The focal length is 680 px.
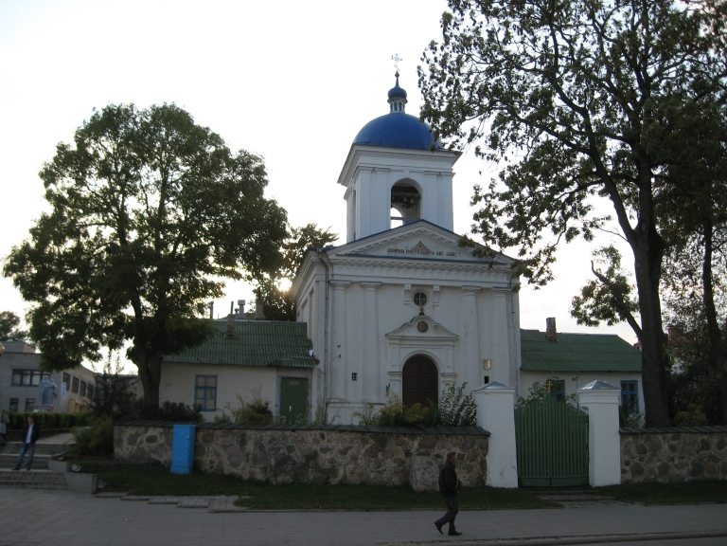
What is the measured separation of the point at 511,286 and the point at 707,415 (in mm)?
8011

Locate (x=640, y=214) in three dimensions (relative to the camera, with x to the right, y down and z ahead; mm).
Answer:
(6992, -1470, 17234)

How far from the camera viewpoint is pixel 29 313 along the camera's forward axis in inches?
758

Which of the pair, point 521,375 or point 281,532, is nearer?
point 281,532

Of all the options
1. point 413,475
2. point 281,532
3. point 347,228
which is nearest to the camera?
point 281,532

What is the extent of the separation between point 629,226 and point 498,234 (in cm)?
325

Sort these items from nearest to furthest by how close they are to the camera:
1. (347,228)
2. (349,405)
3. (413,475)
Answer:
(413,475)
(349,405)
(347,228)

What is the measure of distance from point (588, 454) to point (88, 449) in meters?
12.2

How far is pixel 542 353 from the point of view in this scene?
28.8 metres

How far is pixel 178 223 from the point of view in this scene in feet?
63.2

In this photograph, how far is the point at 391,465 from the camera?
1423cm

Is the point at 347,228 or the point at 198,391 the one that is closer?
the point at 198,391

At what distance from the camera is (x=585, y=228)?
712 inches

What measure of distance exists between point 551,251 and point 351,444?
768 centimetres

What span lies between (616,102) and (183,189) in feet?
38.8

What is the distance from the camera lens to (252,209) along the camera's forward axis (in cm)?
2048

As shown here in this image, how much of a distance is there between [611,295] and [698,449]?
9.35m

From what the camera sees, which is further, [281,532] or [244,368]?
[244,368]

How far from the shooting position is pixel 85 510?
39.6 ft

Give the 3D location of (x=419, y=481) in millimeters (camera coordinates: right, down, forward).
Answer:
(1134, 4184, 13742)

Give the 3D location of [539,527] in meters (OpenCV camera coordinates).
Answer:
(2.81, 4.07, 10.92)

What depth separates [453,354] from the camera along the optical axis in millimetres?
24969

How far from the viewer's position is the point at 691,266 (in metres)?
20.6
